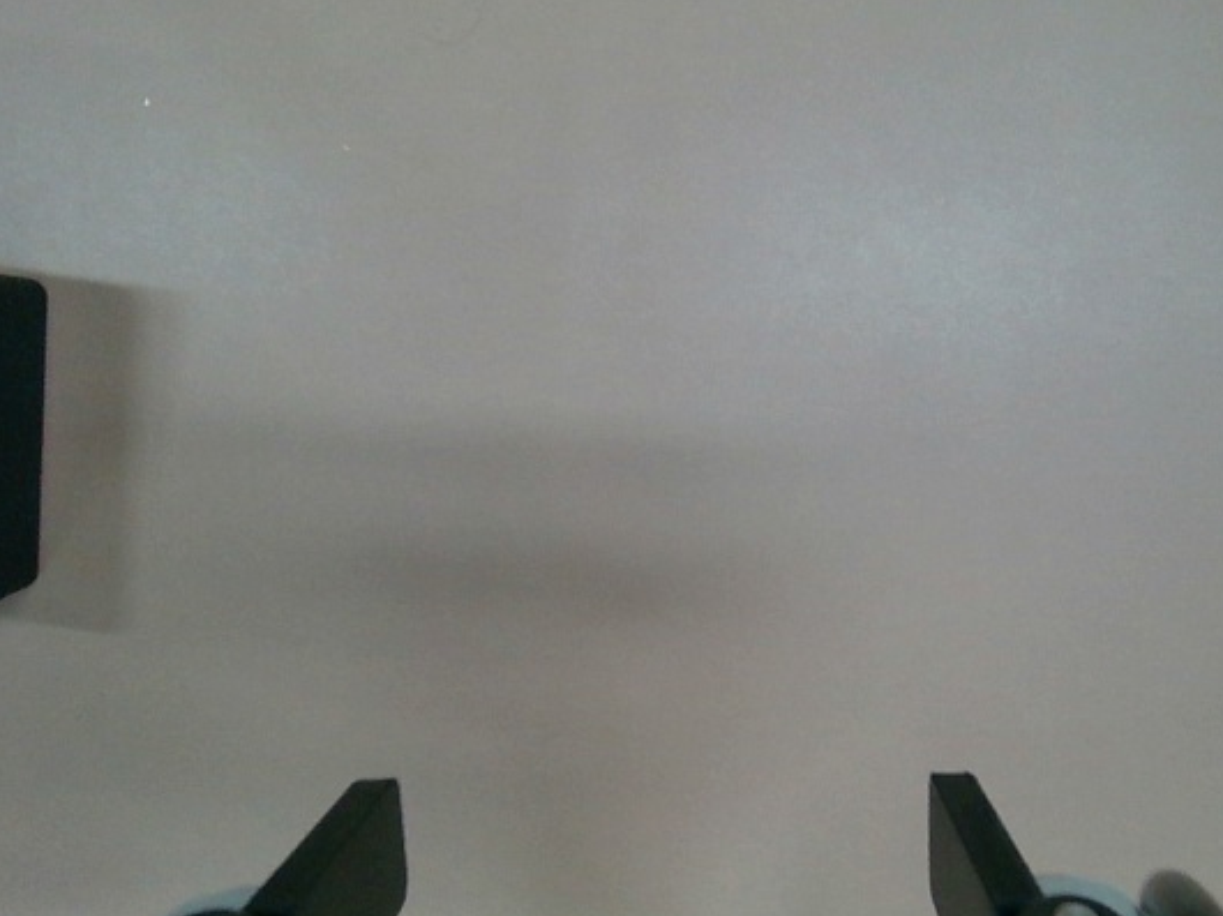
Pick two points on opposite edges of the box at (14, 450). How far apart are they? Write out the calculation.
Actual size ≈ 22.2 cm
Edge pixels: (14, 275), (14, 591)
Apparent size = 591 - 275 = 316 px
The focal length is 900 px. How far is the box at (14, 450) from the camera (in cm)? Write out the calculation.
Depth = focal length * actual size / apparent size = 900 * 22.2 / 316 = 63.2 cm
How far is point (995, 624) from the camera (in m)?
0.623
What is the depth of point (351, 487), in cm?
63.4
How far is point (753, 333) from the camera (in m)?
0.603
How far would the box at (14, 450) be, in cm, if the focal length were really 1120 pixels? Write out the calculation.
Depth = focal length * actual size / apparent size = 1120 * 22.2 / 316 = 78.7 cm
